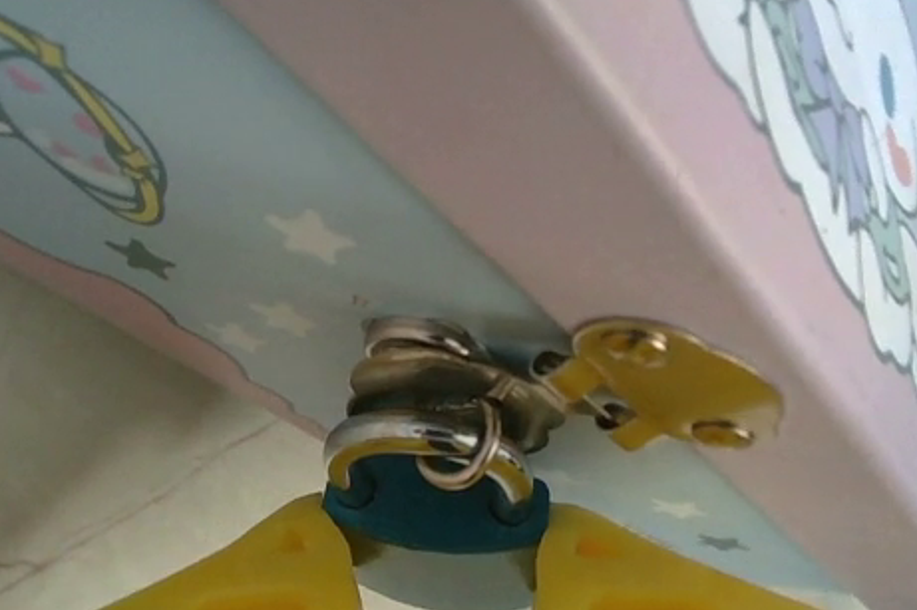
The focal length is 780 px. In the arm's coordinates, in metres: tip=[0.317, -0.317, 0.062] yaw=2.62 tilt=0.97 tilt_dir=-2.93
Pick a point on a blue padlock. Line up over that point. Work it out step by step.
Blue padlock: at (424, 499)
Spot straight below the gripper: (246, 510)
Offset right in the image ≈ -0.012 m (measured parallel to the ground, though from here the point appears right of the landing spot)
Offset up in the image ≈ 0.008 m
Image right, in the arm's axes = (cos(yaw), sin(yaw)) = (cos(2.62), sin(2.62)) = (-0.867, 0.498)
Image up, in the arm's axes = (-sin(yaw), cos(yaw)) = (-0.498, -0.867)
Move = offset right × image right + offset up × image up = -0.012 × (-0.867, 0.498) + 0.008 × (-0.498, -0.867) = (0.006, -0.013) m
Goal = tip + move = (0.317, -0.317) + (0.006, -0.013) = (0.323, -0.330) m
Distance to move = √(0.006² + (-0.013)²) = 0.014 m
Lined up already (within 0.02 m)? 0.014 < 0.02, so yes
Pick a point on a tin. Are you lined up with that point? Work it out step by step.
Tin: at (412, 56)
Spot straight below the gripper: (246, 510)
Offset right in the image ≈ -0.039 m (measured parallel to the ground, though from here the point appears right of the landing spot)
Offset up in the image ≈ 0.041 m
Image right, in the arm's axes = (cos(yaw), sin(yaw)) = (cos(2.62), sin(2.62)) = (-0.867, 0.498)
Image up, in the arm's axes = (-sin(yaw), cos(yaw)) = (-0.498, -0.867)
Move = offset right × image right + offset up × image up = -0.039 × (-0.867, 0.498) + 0.041 × (-0.498, -0.867) = (0.013, -0.055) m
Goal = tip + move = (0.317, -0.317) + (0.013, -0.055) = (0.330, -0.372) m
Distance to move = √(0.013² + (-0.055)²) = 0.057 m
Lined up (within 0.02 m)? 0.057 ≥ 0.02, so no
